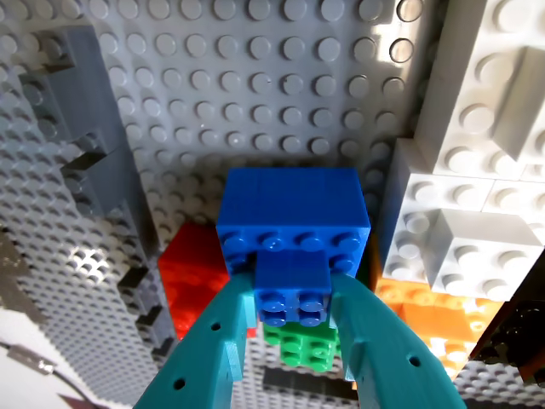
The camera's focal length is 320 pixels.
What's the extra depth of pixel (101,240) beyond pixel (446,275) (cm)?
Answer: 6.5
Find the distance between pixel (452,325) and the camera. Give it in cm.
Answer: 7.7
How far is pixel (461,331) from me, looking through this camera (cm)?
Answer: 7.6
Give me the range from the camera to pixel (162,89). Give it in cm.
Answer: 8.2
Pixel (164,70) is how far from the camera (cm)?
Answer: 7.8
the depth at pixel (373,135) (cm)?
Answer: 7.8
